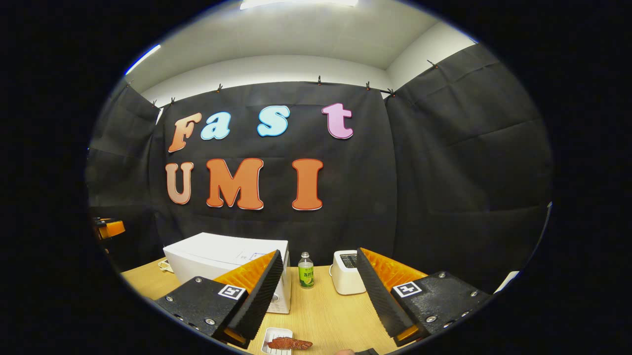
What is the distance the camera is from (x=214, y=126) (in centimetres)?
80.0

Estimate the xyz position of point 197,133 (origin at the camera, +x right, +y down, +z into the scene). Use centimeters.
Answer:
(-78.7, -35.4, 77.8)

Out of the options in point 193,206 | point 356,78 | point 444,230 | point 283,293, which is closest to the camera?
point 283,293

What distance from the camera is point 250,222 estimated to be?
0.79 m

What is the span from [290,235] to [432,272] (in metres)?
0.84

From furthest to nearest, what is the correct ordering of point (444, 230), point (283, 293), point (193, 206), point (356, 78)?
1. point (356, 78)
2. point (193, 206)
3. point (444, 230)
4. point (283, 293)

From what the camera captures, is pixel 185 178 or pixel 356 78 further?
pixel 356 78

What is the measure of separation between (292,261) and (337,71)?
1891 millimetres

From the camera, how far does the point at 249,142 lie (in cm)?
82.7

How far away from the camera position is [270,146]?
0.84m

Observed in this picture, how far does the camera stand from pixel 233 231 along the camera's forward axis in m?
0.78

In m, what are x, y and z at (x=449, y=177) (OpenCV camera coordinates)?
(0.650, -0.022, 0.579)

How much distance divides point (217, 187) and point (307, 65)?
1.48 meters

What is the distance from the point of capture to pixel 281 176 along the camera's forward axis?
32.64 inches

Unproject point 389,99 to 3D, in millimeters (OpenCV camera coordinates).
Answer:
(574, -733, 1006)

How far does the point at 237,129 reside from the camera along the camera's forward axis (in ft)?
2.69

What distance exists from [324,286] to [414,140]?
1.02m

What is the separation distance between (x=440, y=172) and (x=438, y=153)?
11.6 cm

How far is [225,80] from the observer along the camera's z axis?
34.10 inches

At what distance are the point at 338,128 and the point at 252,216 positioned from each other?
760mm

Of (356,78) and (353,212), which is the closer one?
(353,212)

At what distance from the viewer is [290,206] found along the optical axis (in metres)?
0.82
